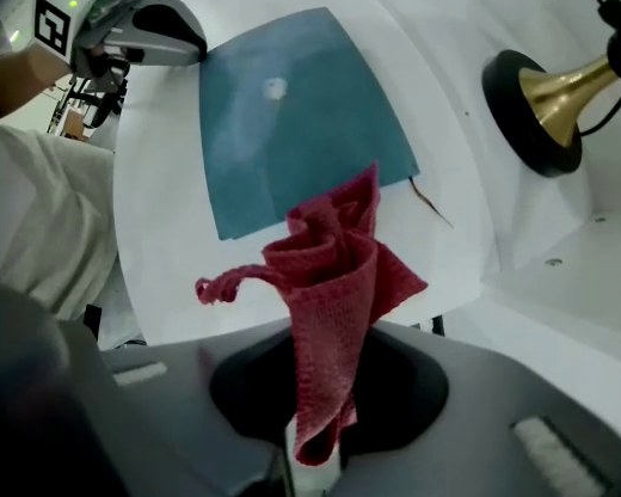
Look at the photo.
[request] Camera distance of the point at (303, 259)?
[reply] The range from the camera to the point at (303, 259) is 3.2 inches.
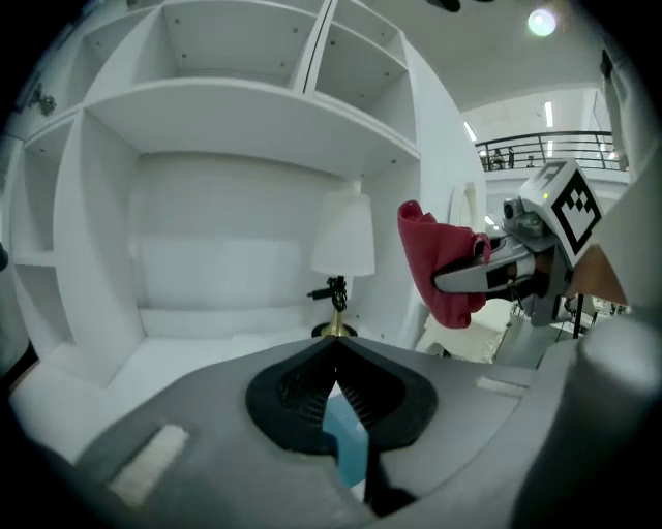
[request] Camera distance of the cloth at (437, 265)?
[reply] The range from the camera to the cloth at (437, 265) is 5.9 inches.
